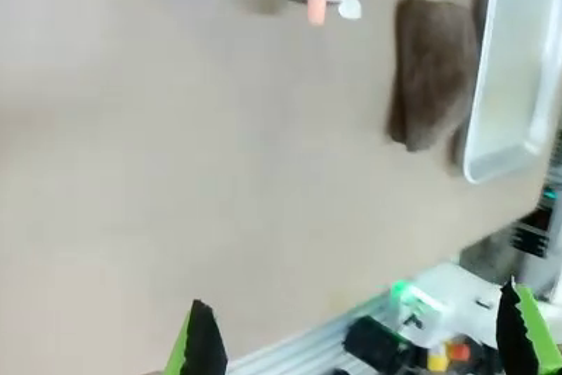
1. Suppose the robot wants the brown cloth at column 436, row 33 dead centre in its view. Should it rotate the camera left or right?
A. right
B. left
A.
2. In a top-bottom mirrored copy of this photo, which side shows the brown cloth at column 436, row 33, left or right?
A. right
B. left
A.
